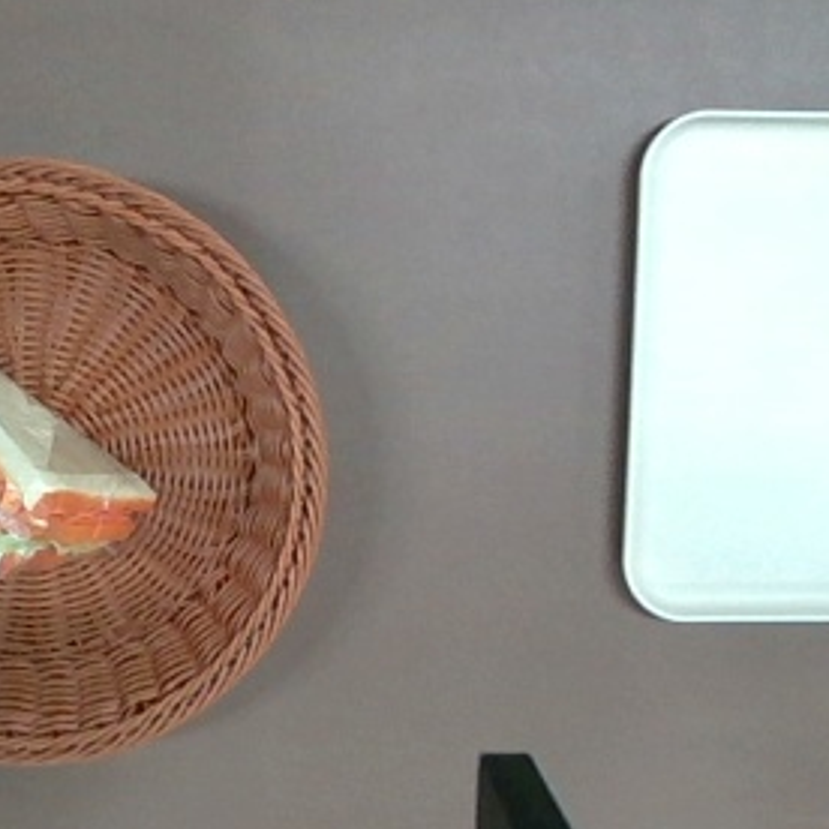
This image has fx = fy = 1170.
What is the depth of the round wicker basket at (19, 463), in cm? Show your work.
Actual span ≈ 29.1 cm
Edge pixels: (19, 160), (19, 761)
Span in the image = 761 − 160 = 601 px
Depth = focal length × actual span ÷ span in the image = 1170 × 29.1 ÷ 601 = 56.7 cm
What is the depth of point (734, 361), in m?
0.61
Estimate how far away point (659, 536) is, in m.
0.62
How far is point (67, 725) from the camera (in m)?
0.58
